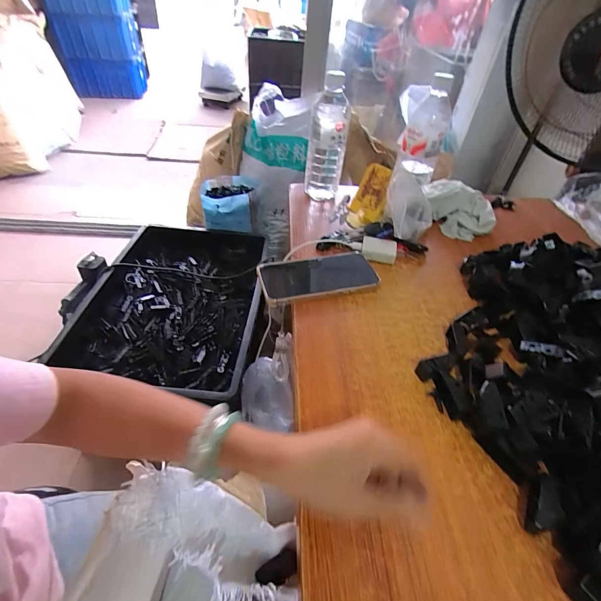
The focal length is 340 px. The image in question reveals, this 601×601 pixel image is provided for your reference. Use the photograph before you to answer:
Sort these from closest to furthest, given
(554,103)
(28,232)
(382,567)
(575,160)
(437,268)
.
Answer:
(382,567) < (437,268) < (575,160) < (554,103) < (28,232)

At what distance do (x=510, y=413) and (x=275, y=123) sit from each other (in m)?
1.180

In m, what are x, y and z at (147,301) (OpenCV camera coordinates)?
(-0.404, 0.000, 0.891)

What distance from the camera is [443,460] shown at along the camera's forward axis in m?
0.318

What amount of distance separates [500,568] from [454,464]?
77 mm

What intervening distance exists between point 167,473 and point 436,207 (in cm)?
59.8

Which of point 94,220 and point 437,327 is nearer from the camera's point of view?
point 437,327

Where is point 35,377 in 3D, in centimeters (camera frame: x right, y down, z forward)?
(-20.1, 5.8, 25.5)

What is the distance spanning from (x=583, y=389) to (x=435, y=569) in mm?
232

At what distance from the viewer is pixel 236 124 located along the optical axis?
1237 millimetres

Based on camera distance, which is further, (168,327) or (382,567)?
(168,327)

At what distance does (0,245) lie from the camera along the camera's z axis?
147.4 centimetres

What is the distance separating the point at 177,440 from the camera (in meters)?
0.266

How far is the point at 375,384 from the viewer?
37.5 centimetres

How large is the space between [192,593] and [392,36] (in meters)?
2.662

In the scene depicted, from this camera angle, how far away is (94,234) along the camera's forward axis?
1539mm

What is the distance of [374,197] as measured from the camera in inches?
23.18

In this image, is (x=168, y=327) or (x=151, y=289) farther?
(x=151, y=289)

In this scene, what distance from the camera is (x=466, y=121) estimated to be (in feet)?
5.204

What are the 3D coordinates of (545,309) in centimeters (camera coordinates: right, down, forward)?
(31.1, 1.1, 43.4)

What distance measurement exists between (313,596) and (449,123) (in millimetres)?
1938

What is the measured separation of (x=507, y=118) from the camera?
1.452 m

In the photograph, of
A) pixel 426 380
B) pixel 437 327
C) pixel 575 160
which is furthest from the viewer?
pixel 575 160
